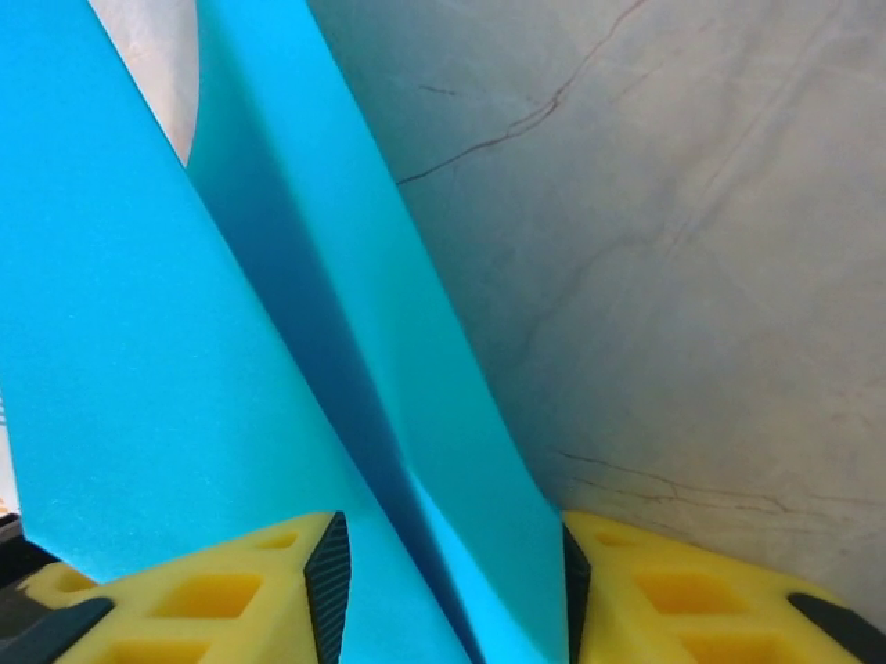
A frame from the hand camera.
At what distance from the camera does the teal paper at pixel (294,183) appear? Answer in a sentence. Measured from the camera, the teal paper at pixel (294,183) is 3.3 in away.
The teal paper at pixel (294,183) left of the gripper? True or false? true
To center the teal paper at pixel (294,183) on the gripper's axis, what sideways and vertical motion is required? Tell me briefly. You'd move 0.9 in left and 2.2 in up.
